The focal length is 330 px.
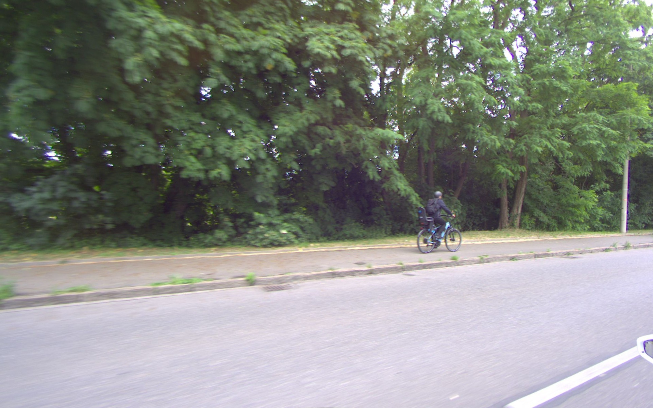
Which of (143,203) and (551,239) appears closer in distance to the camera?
(143,203)

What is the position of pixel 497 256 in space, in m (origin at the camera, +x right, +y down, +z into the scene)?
(5.19, 1.48, 10.29)

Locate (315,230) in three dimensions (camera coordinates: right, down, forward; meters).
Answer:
(-0.52, 0.88, 12.82)

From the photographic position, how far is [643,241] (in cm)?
1574

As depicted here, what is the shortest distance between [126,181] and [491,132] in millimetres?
12621

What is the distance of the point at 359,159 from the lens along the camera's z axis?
13402 mm

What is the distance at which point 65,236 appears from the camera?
8068 millimetres

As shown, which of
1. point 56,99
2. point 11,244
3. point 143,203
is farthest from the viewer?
point 143,203

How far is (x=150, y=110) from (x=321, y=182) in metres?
6.29

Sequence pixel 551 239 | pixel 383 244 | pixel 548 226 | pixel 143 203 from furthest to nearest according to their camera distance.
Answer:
pixel 548 226 → pixel 551 239 → pixel 383 244 → pixel 143 203

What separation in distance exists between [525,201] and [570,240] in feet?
17.4

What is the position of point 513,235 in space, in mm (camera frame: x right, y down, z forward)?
(8130, 1230, 14778)

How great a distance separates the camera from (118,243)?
9164 millimetres

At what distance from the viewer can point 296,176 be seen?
13.7 metres

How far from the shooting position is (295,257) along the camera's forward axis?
8.27 meters

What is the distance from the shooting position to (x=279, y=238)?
10.2 meters

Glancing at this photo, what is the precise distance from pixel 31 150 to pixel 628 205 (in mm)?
32495

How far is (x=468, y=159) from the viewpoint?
15167 mm

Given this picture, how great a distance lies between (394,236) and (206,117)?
7.57 meters

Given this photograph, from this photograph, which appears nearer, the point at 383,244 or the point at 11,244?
the point at 11,244

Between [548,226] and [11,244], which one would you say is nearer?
[11,244]

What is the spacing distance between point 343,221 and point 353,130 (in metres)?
4.99

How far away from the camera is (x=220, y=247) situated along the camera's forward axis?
910cm
